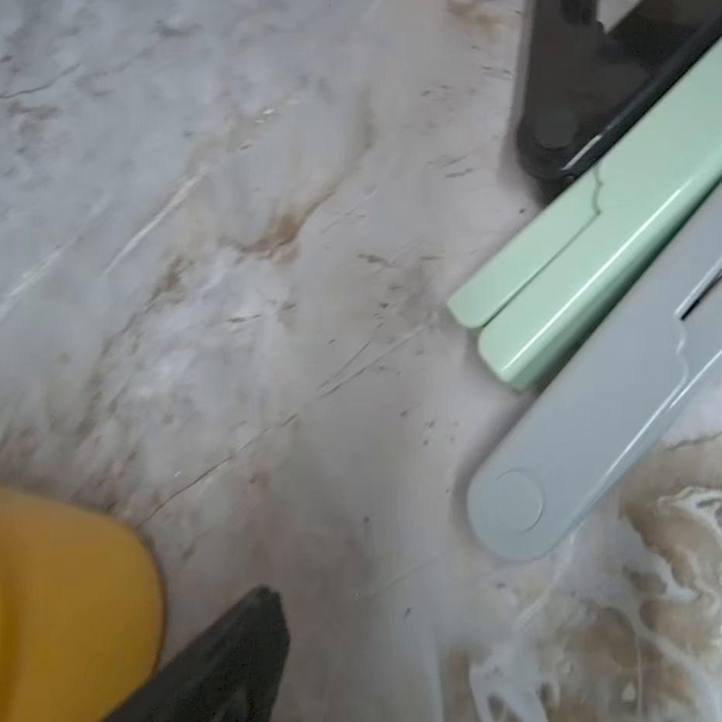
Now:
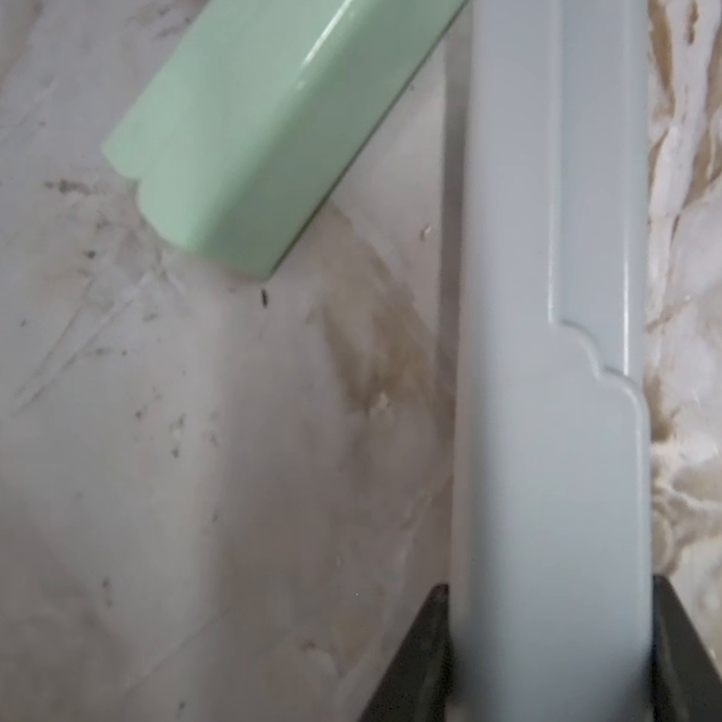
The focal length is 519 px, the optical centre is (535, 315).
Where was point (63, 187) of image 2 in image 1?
[371, 259]
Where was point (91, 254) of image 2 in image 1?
[384, 305]
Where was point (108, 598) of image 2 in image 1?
[367, 531]
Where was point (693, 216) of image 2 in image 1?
out of view
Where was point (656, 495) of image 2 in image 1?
out of view
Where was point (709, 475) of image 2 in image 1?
out of view
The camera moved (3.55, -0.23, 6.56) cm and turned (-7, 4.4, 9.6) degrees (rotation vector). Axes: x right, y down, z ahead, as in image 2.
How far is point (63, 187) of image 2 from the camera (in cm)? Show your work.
Match in image 1: (371, 259)
Lens distortion: small
Without the rotation = (371, 259) rotated by (7, -4.4, -9.6) degrees = (310, 225)
Disparity in x = 310 - 63 = 247 px
Pixels from centre = 310 - 535 = -225 px
Depth = (focal length * move right - pixels from centre * move ahead) / disparity = (519 * 3.55 - (-225) * 6.56) / 247 = (1842.45 - (-1476)) / 247 = 3318.45 / 247 = 13.4 cm
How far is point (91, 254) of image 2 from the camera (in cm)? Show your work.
Match in image 1: (384, 305)
Lens distortion: small
Without the rotation = (384, 305) rotated by (7, -4.4, -9.6) degrees = (334, 270)
Disparity in x = 334 - 91 = 243 px
Pixels from centre = 334 - 535 = -201 px
Depth = (focal length * move right - pixels from centre * move ahead) / disparity = (519 * 3.55 - (-201) * 6.56) / 243 = (1842.45 - (-1318.56)) / 243 = 3161.01 / 243 = 13.0 cm
